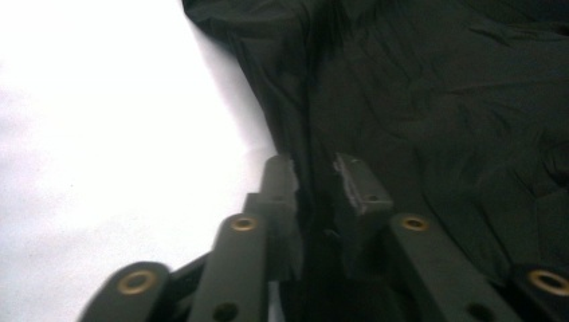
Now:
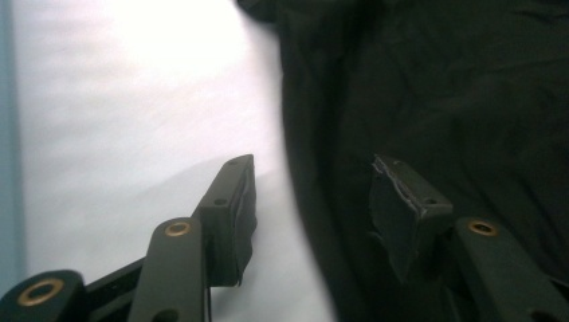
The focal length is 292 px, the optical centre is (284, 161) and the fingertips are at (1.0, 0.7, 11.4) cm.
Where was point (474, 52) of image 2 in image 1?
[434, 71]
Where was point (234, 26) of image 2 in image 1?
[186, 39]
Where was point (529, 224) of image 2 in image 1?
[486, 250]
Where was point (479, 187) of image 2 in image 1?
[440, 214]
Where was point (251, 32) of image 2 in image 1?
[206, 47]
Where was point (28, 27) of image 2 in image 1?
out of view
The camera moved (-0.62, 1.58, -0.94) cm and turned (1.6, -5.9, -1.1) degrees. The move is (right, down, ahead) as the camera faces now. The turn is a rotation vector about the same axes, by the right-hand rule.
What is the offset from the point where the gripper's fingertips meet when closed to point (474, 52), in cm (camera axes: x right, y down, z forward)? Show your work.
In image 1: (434, 71)
Lens distortion: small
With the camera's turn undone = (434, 71) rotated by (-1.6, 5.9, 1.1) degrees = (475, 78)
Shift in y = 78 - 52 = 26 px
Pixels from centre = 78 - 161 = -83 px
Depth = (focal length × move down - pixels from centre × move ahead) / shift = (292 × 1.58 - (-83) × (-0.94)) / 26 = (461.36 - 78.02) / 26 = 383.34 / 26 = 14.7 cm
Right of the camera = (x - centre x) × depth / focal length = (474 - 284) × 14.7 / 292 = 9.6 cm
Down from the camera = (y - centre y) × depth / focal length = (52 - 161) × 14.7 / 292 = -5.5 cm
From the fingertips = (right, down, depth) - fingertips = (9.6, -5.5, 14.7) - (1.0, 0.7, 11.4) = (8.6, -6.2, 3.3) cm
Between the fingers? no
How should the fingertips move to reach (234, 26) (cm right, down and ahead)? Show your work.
In image 1: (186, 39)
Lens distortion: small
With the camera's turn undone = (186, 39) rotated by (-1.6, 5.9, 1.1) degrees = (221, 50)
Shift in y = 50 - 26 = 24 px
Pixels from centre = 50 - 161 = -111 px
Depth = (focal length × move down - pixels from centre × move ahead) / shift = (292 × 1.58 - (-111) × (-0.94)) / 24 = (461.36 - 104.34) / 24 = 357.02 / 24 = 14.9 cm
Right of the camera = (x - centre x) × depth / focal length = (234 - 284) × 14.9 / 292 = -2.6 cm
Down from the camera = (y - centre y) × depth / focal length = (26 - 161) × 14.9 / 292 = -6.9 cm
From the fingertips = (right, down, depth) - fingertips = (-2.6, -6.9, 14.9) - (1.0, 0.7, 11.4) = (-3.6, -7.6, 3.5) cm
Between the fingers? no
